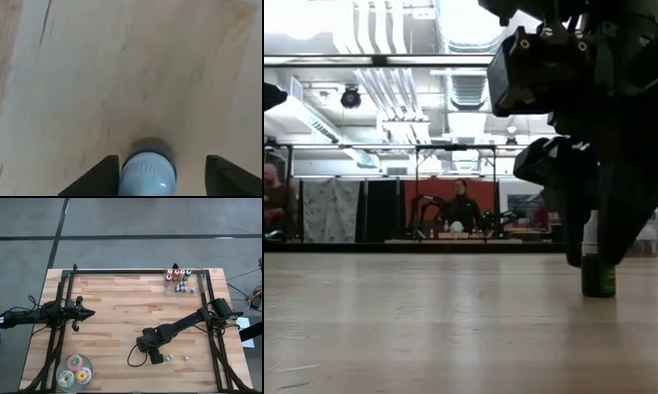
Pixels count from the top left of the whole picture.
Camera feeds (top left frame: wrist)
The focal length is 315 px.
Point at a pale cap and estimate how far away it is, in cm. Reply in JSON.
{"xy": [147, 186], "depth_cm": 8.8}
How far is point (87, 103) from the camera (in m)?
0.126
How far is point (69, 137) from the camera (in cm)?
12.8
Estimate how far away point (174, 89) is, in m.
0.123
